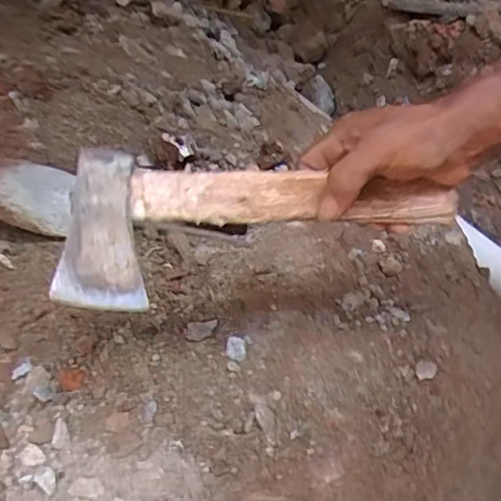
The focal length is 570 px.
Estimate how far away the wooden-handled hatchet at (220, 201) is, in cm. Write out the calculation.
Endpoints: (73, 183), (450, 222)
Actual span ≈ 25.6 cm
Span in pixels = √((450 - 73)² + (222 - 183)²) = 379 px
Depth = focal length · actual span / span in pixels = 570 · 25.6 / 379 = 38.5 cm
